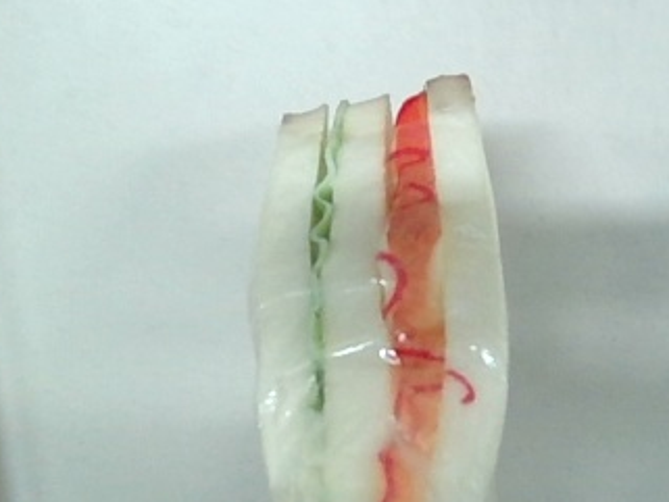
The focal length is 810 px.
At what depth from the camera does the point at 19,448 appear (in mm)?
308

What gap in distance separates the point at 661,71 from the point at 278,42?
0.12 metres

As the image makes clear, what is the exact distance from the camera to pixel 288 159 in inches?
7.20

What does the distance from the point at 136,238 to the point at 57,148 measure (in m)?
0.04

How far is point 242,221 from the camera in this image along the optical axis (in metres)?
0.28

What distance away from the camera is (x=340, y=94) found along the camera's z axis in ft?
0.88

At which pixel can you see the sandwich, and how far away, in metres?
[384,365], 0.140 metres

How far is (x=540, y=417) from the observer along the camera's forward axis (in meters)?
0.28

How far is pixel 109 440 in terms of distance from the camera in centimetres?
30.4

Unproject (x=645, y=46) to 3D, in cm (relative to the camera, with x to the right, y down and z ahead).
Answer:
(10.0, -6.6, 25.1)

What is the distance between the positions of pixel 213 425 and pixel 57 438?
0.06 metres

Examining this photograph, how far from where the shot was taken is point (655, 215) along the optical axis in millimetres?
260

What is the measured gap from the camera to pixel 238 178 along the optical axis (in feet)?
0.91

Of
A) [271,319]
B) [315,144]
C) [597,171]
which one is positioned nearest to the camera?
[271,319]

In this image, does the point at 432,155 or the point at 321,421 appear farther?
the point at 432,155

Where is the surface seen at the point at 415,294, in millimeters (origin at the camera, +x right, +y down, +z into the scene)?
(15, 8, 147)

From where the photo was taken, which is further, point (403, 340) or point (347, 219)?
point (347, 219)

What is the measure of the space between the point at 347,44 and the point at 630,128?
9.6cm
